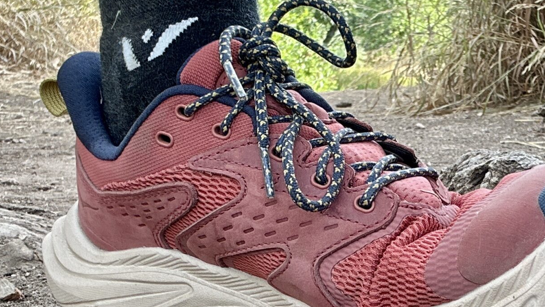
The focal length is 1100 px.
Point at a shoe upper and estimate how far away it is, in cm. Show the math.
Location: (279, 234)
Edges: (79, 137), (521, 259)
Size in pixels = √((521 − 79)² + (259 − 137)²) = 459 px
Real size ≈ 23.0 cm
Distance from the camera = focal length × real size / size in pixels = 1100 × 23.0 / 459 = 55.1 cm
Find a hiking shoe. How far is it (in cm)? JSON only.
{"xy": [305, 232], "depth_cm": 54.5}
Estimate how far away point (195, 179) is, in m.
0.563
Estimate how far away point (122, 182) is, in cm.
57.8
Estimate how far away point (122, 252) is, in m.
0.591
